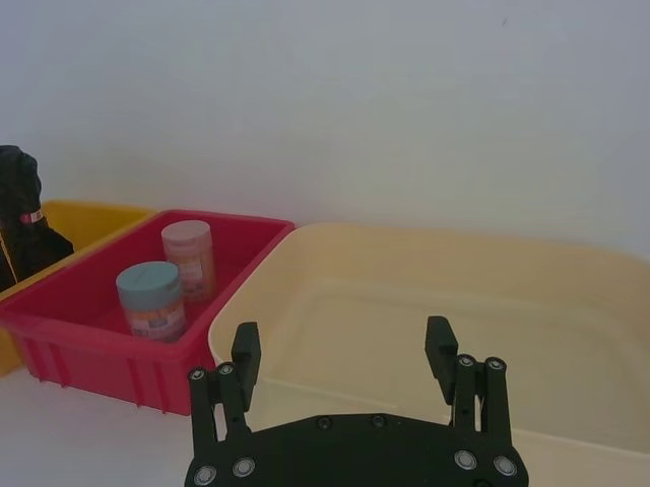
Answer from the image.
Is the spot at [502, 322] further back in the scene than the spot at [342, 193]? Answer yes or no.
no
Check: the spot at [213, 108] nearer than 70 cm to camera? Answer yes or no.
yes
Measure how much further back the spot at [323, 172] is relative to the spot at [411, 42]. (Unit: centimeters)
roughly 8.1 cm
